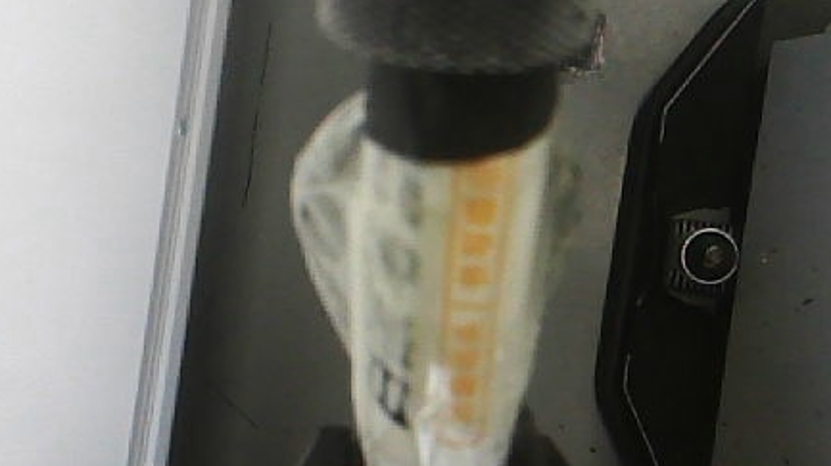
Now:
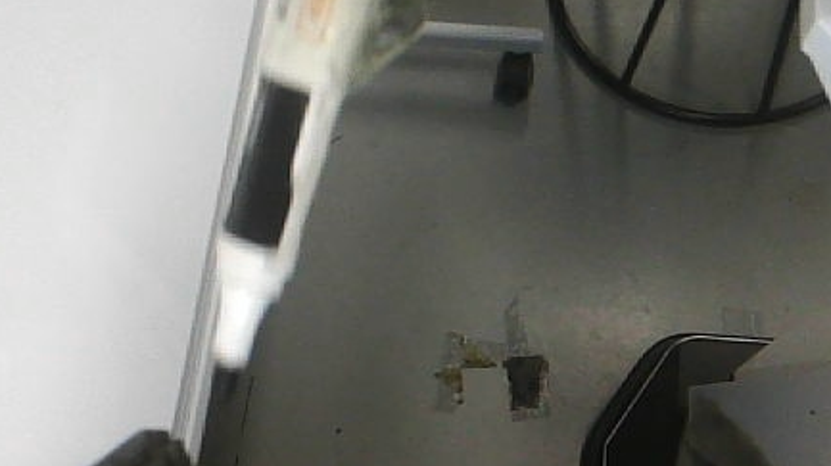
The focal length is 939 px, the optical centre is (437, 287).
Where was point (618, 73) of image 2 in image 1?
out of view
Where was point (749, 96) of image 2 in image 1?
out of view
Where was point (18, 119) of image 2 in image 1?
out of view
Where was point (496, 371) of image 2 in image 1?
hidden
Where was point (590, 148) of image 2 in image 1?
out of view
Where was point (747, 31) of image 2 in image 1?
out of view
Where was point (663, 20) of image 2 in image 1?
out of view
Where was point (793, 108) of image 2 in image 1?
out of view
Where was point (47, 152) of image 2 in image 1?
out of view
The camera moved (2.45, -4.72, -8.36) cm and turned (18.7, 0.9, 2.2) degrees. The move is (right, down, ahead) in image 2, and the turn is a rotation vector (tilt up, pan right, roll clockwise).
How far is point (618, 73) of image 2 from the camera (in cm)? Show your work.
In image 1: out of view, so can't triangulate
Estimated depth ≈ 123.2 cm
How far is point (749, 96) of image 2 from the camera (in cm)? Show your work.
In image 1: out of view, so can't triangulate
Estimated depth ≈ 121.2 cm
